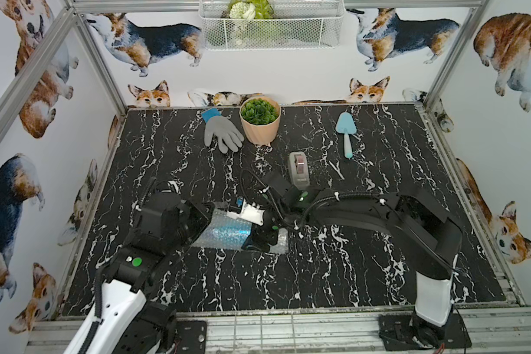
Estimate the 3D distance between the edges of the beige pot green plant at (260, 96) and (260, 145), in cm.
16.5
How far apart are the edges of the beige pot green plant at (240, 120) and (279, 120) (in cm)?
12.4
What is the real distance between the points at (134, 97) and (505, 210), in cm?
127.6
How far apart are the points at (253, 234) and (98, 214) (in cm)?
50.7
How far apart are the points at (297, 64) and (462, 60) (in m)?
0.551
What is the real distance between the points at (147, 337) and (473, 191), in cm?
101.9
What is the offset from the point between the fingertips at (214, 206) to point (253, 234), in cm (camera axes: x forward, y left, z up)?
-1.3, -9.6, -6.3
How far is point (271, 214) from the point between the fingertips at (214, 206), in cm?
14.1
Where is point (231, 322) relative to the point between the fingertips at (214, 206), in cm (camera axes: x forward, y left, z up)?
0.2, -4.3, -28.2
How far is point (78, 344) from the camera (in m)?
0.449
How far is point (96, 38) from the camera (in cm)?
104.1
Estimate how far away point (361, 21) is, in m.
1.030
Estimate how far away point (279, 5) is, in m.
0.936
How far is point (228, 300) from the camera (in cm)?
80.9
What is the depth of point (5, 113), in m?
0.657
